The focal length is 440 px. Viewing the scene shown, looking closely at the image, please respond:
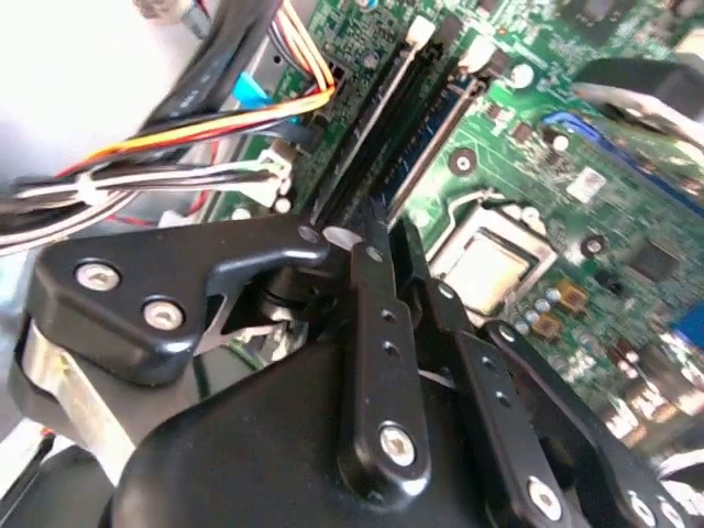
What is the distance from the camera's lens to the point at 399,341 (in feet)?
0.29

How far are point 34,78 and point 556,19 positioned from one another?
210 millimetres

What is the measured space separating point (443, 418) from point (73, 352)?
66mm

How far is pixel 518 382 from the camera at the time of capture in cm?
10.9

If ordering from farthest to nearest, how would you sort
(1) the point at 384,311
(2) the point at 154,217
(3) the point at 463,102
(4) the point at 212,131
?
(2) the point at 154,217
(3) the point at 463,102
(4) the point at 212,131
(1) the point at 384,311

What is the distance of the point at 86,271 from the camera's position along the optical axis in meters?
0.07

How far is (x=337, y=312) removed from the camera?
0.11 meters

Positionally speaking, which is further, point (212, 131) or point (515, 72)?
point (515, 72)

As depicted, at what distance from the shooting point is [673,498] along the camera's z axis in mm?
86

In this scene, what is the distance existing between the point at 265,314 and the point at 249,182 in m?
0.06

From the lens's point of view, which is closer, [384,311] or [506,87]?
[384,311]

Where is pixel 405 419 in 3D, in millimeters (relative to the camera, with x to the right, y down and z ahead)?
(9, 26, 70)

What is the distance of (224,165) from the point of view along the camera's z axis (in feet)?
0.47

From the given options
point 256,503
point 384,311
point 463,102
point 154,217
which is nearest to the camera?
point 256,503

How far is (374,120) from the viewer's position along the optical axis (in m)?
0.16

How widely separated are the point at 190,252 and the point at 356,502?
5.6 cm

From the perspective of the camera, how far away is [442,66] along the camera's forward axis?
0.512 ft

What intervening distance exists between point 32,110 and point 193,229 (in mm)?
150

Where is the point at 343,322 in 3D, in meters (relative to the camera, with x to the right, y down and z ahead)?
(-0.002, 0.014, 0.098)

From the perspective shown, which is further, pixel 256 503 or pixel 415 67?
pixel 415 67

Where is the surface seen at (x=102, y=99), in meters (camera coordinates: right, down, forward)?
(-0.107, -0.069, 0.186)

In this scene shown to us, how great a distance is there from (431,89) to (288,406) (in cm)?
13.2

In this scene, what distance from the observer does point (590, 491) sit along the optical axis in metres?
0.09
